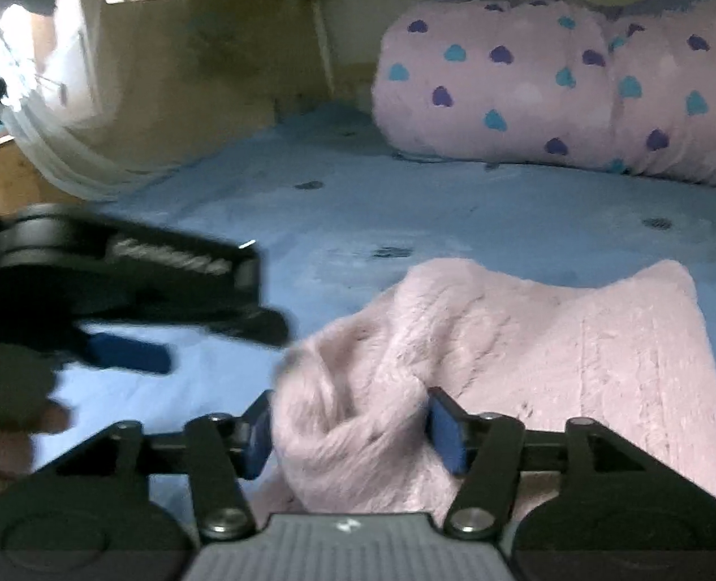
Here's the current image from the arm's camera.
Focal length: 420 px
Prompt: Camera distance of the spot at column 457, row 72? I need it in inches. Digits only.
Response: 27.0

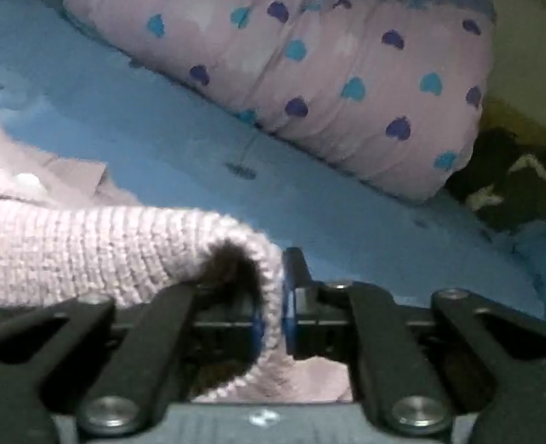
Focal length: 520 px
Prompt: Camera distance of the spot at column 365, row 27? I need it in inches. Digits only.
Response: 34.8

